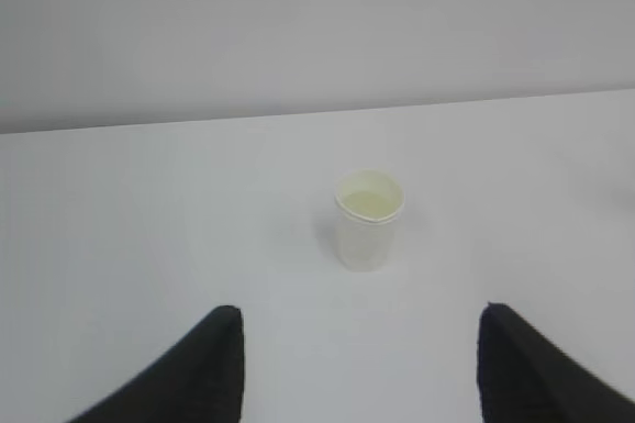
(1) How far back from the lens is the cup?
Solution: about 55.0 cm
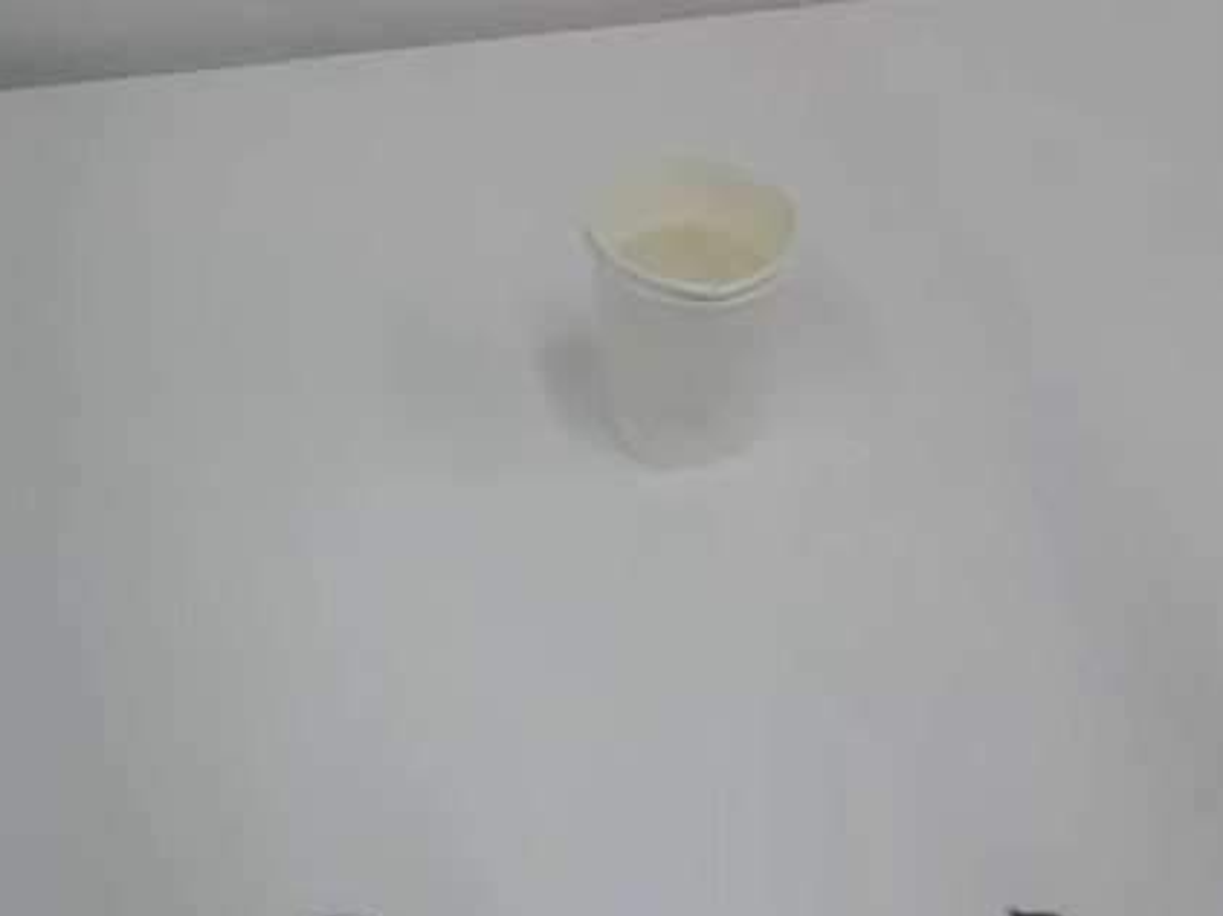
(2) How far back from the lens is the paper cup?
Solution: about 49.2 cm
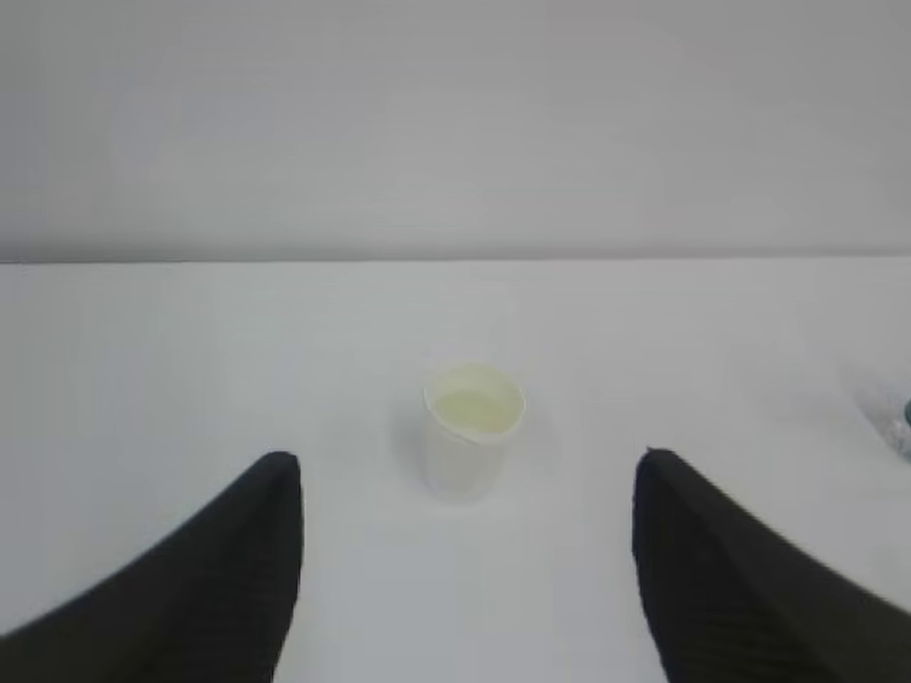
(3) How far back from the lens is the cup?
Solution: about 50.1 cm
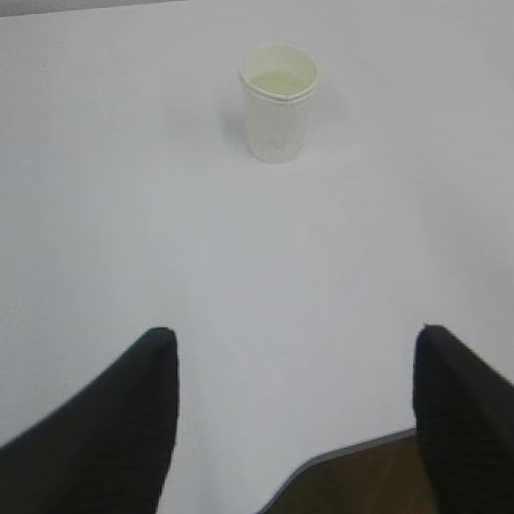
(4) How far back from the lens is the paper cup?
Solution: about 51.9 cm
